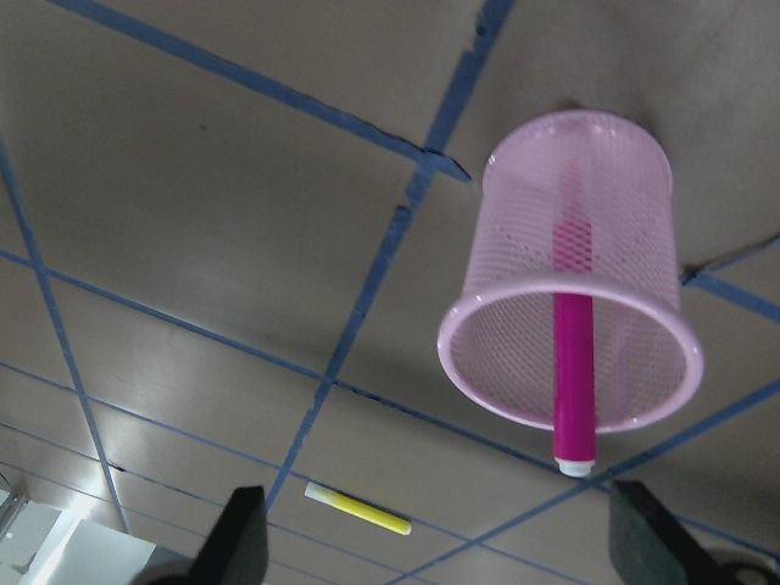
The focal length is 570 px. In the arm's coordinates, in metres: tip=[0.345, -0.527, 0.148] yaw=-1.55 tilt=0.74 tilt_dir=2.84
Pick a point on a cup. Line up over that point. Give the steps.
Cup: at (525, 194)
Where the gripper would land: (509, 179)
Offset right in the image ≈ 0.009 m
Offset up in the image ≈ 0.028 m, after correcting for the viewing angle (in raw pixels, the point is below the landing spot)
Image right, in the arm's axes = (cos(yaw), sin(yaw)) = (cos(-1.55), sin(-1.55)) = (0.021, -1.000)
Image up, in the arm's axes = (-sin(yaw), cos(yaw)) = (1.000, 0.021)
Move = offset right * image right + offset up * image up = 0.009 * (0.021, -1.000) + 0.028 * (1.000, 0.021) = (0.028, -0.008) m
New position = tip + move = (0.345, -0.527) + (0.028, -0.008) = (0.373, -0.535) m
Distance to move = sqrt(0.028^2 + (-0.008)^2) = 0.029 m
Lined up already (within 0.02 m)? 0.029 >= 0.02, so no
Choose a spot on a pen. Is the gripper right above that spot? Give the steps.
Pen: at (570, 365)
Where the gripper would land: (509, 179)
Offset right in the image ≈ 0.036 m
Offset up in the image ≈ -0.015 m
Image right, in the arm's axes = (cos(yaw), sin(yaw)) = (cos(-1.55), sin(-1.55)) = (0.021, -1.000)
Image up, in the arm's axes = (-sin(yaw), cos(yaw)) = (1.000, 0.021)
Move = offset right * image right + offset up * image up = 0.036 * (0.021, -1.000) + (-0.015) * (1.000, 0.021) = (-0.014, -0.036) m
New position = tip + move = (0.345, -0.527) + (-0.014, -0.036) = (0.331, -0.563) m
Distance to move = sqrt((-0.014)^2 + (-0.036)^2) = 0.039 m
Lined up (within 0.02 m)? 0.039 >= 0.02, so no
